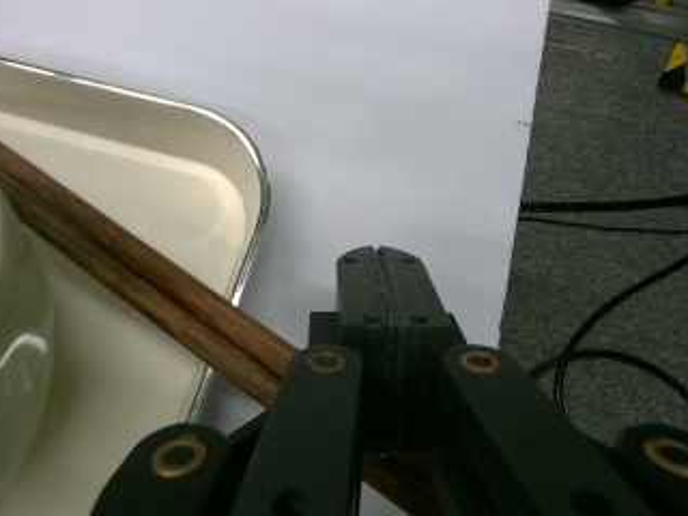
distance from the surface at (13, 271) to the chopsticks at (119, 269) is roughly 2 cm
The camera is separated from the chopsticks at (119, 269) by 9 cm.
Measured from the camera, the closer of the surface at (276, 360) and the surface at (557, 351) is the surface at (276, 360).
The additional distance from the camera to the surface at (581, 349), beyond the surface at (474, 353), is 68 cm.
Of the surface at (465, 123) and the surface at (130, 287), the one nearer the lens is the surface at (130, 287).
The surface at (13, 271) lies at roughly 8 cm from the camera.
